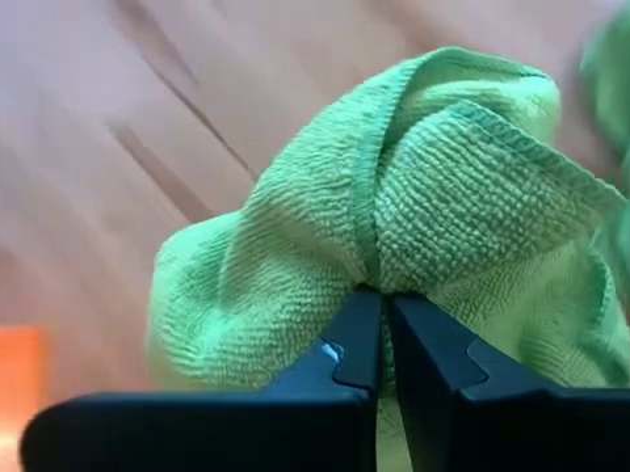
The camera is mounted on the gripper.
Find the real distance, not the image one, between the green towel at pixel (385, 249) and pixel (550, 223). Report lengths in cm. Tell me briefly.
Measured in 3D, the distance from the green towel at pixel (385, 249) to pixel (550, 223) is 3.9cm.
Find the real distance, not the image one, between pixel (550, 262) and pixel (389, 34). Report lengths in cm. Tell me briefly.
Measured in 3D, the distance from pixel (550, 262) to pixel (389, 34) is 18.7cm.
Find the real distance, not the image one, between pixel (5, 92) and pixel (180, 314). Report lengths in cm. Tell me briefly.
Measured in 3D, the distance from pixel (5, 92) to pixel (180, 314) is 22.6cm.
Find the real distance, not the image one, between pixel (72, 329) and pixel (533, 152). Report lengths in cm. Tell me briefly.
Measured in 3D, the distance from pixel (72, 329) to pixel (533, 152) is 25.2cm.
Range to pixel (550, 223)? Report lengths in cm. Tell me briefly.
The estimated depth of pixel (550, 223) from the camera is 9.4cm.
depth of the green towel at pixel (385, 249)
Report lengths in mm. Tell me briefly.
Looking through the camera, the green towel at pixel (385, 249) is about 98mm away.
